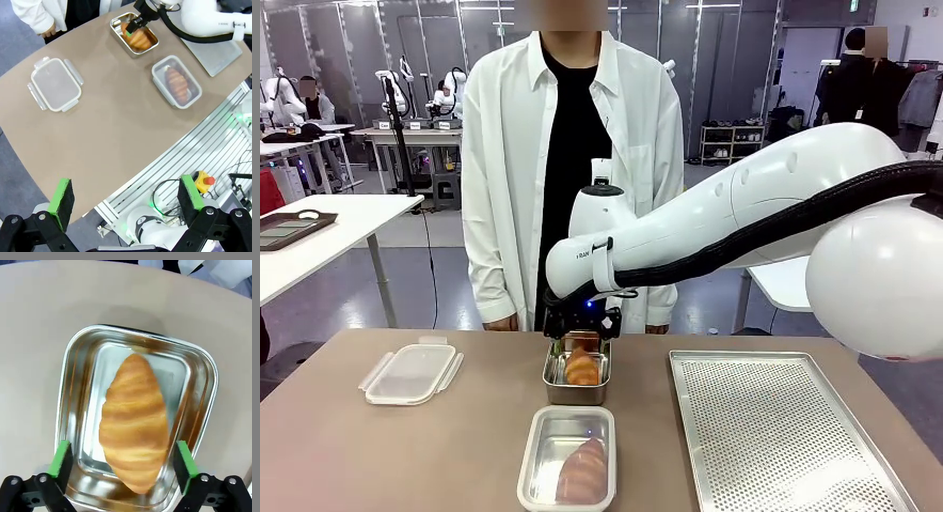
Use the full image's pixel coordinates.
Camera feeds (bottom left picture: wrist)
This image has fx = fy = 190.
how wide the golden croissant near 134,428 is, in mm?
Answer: 66
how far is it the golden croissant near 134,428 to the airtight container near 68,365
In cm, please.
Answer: 7.8
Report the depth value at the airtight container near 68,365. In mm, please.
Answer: 155
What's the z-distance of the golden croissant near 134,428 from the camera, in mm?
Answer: 164
